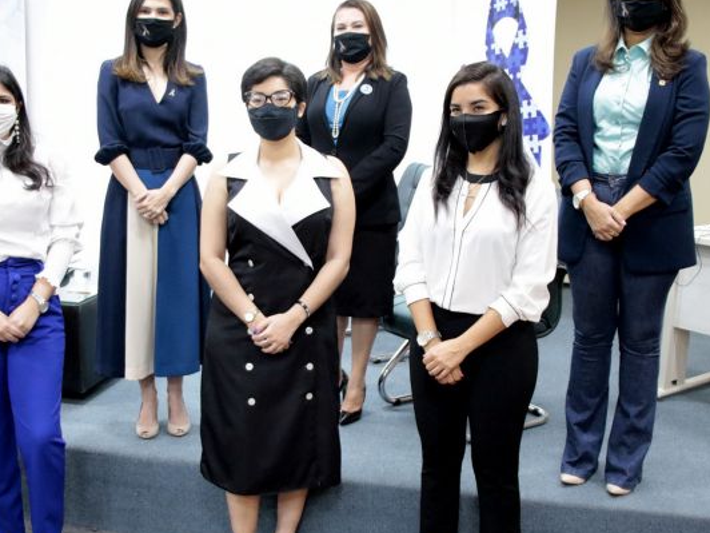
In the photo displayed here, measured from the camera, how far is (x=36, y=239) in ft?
7.60

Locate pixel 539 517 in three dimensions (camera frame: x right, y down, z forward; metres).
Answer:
(0.56, 0.76, 2.39)

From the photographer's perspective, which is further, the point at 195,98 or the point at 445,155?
the point at 195,98

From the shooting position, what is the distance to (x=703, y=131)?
2203mm

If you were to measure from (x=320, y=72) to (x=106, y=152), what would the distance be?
80 cm

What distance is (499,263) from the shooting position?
1.97m

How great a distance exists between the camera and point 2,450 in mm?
2288

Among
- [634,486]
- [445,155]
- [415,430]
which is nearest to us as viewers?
[445,155]

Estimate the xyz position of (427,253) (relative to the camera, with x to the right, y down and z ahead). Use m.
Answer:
(0.19, -0.03, 2.05)

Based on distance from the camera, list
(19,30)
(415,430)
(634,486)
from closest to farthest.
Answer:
(634,486)
(415,430)
(19,30)

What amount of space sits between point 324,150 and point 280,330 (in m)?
0.89

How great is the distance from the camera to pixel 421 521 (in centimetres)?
219

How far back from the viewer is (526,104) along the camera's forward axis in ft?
13.8

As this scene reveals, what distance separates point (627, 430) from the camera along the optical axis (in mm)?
2408

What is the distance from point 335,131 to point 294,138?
540 mm

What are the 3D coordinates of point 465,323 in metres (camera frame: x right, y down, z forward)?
(0.28, 0.14, 2.00)

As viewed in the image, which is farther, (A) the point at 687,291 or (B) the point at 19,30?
(B) the point at 19,30

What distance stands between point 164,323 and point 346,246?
2.83 feet

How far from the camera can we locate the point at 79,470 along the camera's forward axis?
9.02ft

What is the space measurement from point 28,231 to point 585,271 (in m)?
1.65

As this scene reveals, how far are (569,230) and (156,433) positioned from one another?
62.6 inches

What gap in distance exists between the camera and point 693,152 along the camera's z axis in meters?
2.20

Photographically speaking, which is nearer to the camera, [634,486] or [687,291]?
[634,486]
